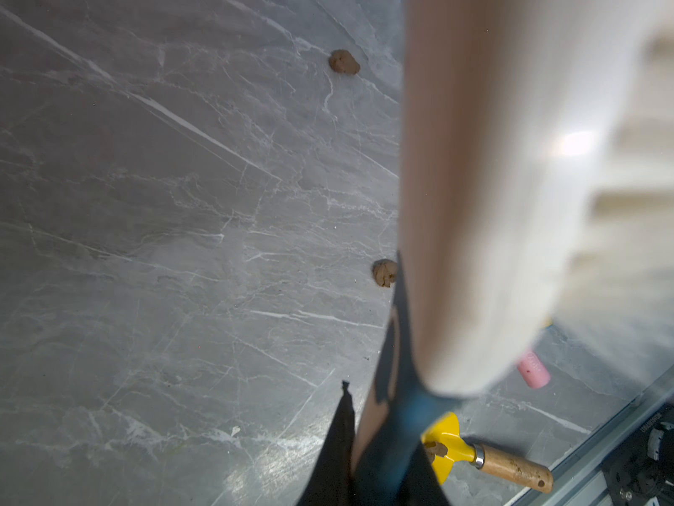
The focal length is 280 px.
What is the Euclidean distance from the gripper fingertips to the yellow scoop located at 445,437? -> Roughly 24.1 cm.
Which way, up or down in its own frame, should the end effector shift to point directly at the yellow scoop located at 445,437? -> Down.
